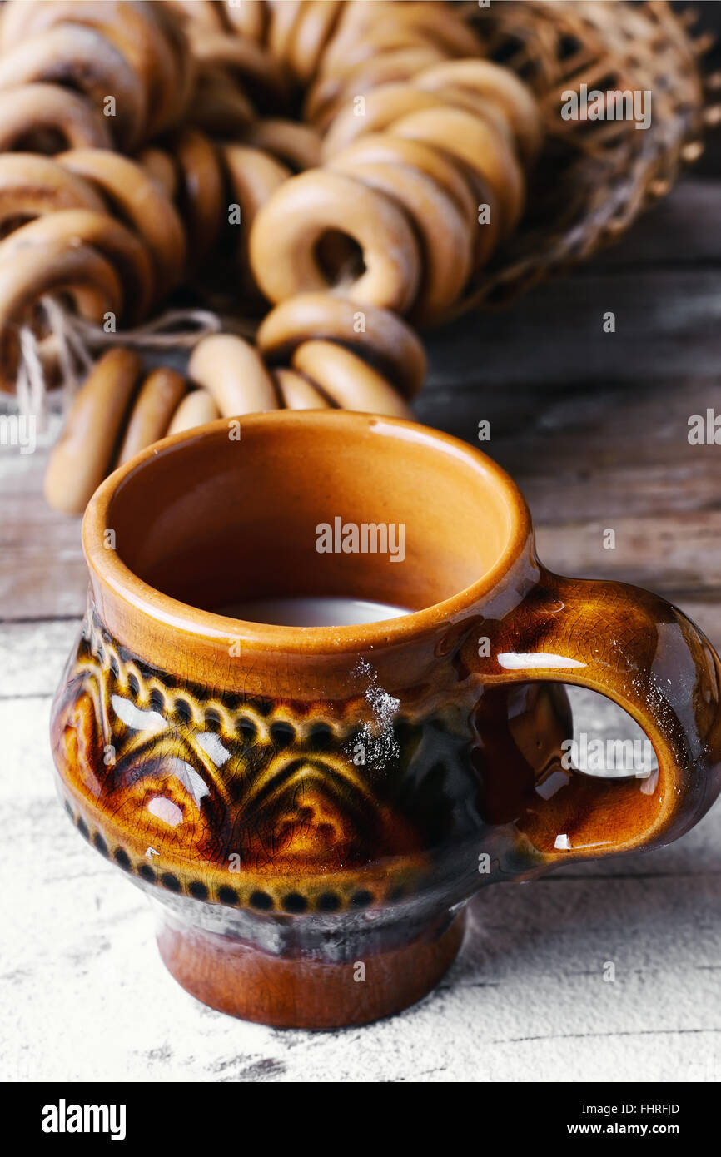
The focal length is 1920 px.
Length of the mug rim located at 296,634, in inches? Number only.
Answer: 3.4
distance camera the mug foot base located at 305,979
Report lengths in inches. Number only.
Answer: 15.8
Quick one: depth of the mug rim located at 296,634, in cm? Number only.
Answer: 36.2
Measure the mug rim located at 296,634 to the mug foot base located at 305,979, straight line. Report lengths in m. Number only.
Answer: 0.083
